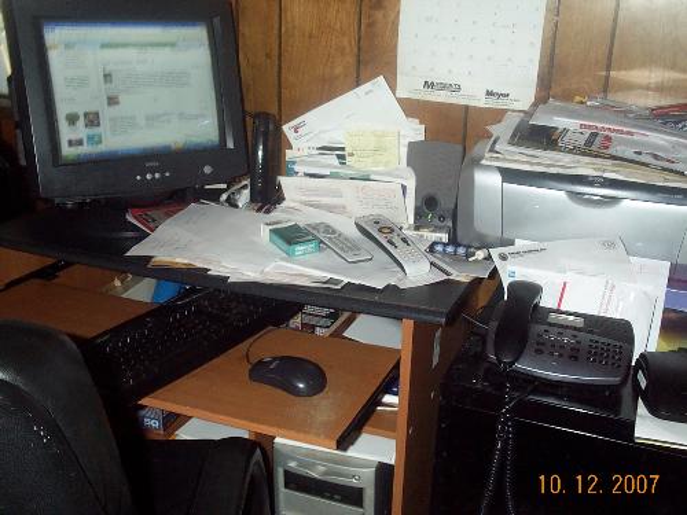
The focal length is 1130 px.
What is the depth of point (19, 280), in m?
2.147
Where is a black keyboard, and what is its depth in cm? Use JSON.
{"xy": [175, 339], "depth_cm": 184.7}
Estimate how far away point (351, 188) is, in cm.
199.5
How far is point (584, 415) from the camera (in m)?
1.579
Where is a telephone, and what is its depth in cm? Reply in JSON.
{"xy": [558, 341], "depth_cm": 163.7}
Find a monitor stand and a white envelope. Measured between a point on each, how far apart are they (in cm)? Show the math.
Monitor stand: at (96, 221), depth ≈ 197.1 cm
White envelope: at (349, 113), depth ≈ 213.8 cm
Offset in the image plane ≈ 48.8 cm
Depth offset = 213.8 − 197.1 = 16.7 cm
Straight-line distance = √(offset in the image plane² + depth offset²) = √(48.8² + 16.7²) = 51.6 cm
